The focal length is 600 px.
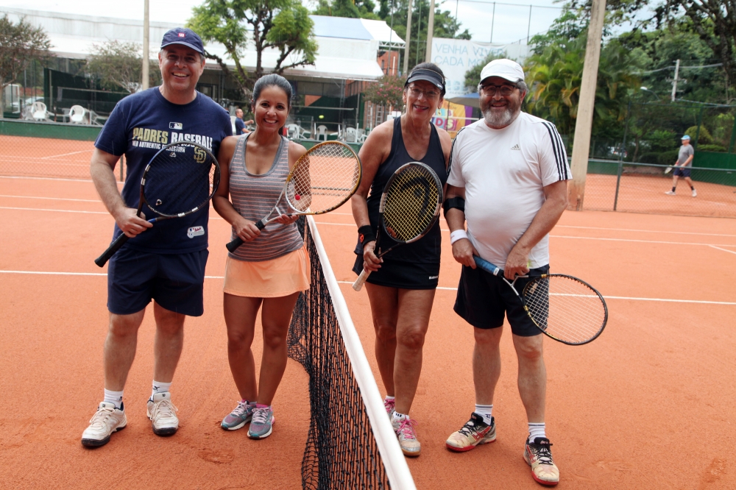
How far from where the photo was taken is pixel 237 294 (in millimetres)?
3309

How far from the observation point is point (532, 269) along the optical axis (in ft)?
10.8

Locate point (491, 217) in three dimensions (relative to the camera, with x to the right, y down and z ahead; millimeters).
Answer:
(664, -149, 3238)

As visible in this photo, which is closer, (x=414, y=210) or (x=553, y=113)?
(x=414, y=210)

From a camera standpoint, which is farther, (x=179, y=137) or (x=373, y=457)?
(x=179, y=137)

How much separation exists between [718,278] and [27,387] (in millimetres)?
8419

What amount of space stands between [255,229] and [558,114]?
994 inches

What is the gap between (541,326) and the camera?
126 inches

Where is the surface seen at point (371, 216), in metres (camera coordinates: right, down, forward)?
(0.02, -0.17, 3.55)

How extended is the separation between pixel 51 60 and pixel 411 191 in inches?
1495

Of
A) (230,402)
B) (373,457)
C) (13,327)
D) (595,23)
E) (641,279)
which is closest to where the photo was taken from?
(373,457)

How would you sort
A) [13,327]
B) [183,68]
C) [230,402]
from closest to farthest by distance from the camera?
1. [183,68]
2. [230,402]
3. [13,327]

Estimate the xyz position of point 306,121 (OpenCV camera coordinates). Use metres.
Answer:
(-3.29, -6.59, 32.12)

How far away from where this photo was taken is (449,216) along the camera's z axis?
3512 millimetres

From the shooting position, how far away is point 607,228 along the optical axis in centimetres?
1261

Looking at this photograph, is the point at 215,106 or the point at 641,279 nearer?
the point at 215,106

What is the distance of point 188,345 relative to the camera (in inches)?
189

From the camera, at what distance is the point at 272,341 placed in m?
3.41

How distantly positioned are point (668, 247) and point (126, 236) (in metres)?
10.1

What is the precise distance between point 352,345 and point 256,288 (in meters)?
1.26

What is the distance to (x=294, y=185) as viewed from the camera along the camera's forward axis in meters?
3.37

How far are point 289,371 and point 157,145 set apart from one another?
6.68ft

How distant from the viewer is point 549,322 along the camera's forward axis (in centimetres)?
353
